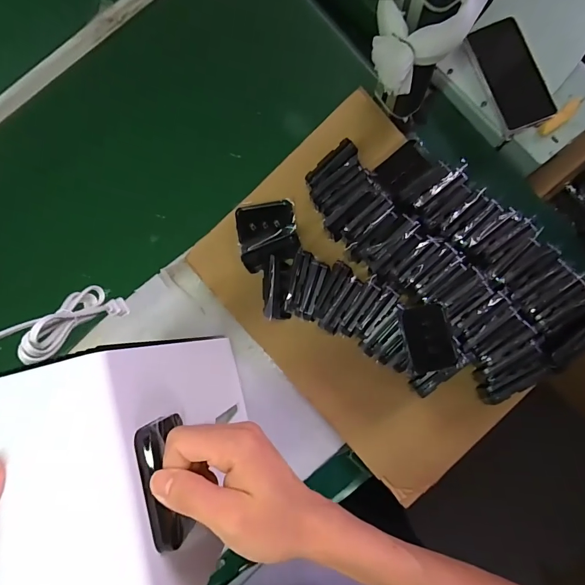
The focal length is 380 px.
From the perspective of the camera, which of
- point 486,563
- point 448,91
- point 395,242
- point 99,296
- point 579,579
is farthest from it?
point 486,563

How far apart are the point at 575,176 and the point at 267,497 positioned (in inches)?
32.66

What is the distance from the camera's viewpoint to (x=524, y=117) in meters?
0.536

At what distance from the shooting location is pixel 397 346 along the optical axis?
0.504 meters

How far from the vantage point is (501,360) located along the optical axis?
49.0 centimetres

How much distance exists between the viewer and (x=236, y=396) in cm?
55.6

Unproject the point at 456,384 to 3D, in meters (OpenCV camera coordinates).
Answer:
(0.234, 0.131, 0.540)

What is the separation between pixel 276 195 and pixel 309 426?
0.349m

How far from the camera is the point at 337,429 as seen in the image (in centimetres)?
56.6

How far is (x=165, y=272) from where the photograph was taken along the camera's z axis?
0.602m

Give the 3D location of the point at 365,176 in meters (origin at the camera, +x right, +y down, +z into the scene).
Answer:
(0.102, -0.163, 0.534)

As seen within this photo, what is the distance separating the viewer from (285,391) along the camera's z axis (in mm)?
568

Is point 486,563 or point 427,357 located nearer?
point 427,357

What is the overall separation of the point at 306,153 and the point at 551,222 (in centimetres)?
49.3

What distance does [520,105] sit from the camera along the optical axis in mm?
538

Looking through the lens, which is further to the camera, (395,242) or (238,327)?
(238,327)

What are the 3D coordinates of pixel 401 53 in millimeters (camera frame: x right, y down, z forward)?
(111, -243, 386)

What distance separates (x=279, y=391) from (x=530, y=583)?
1.261 m

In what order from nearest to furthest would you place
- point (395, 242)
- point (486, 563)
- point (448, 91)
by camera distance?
point (395, 242) → point (448, 91) → point (486, 563)

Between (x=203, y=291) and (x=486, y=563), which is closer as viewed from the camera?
(x=203, y=291)

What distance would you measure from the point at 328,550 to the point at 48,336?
31.5 cm

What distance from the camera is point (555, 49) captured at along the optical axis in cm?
56.5

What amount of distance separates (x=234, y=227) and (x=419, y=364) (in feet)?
1.080
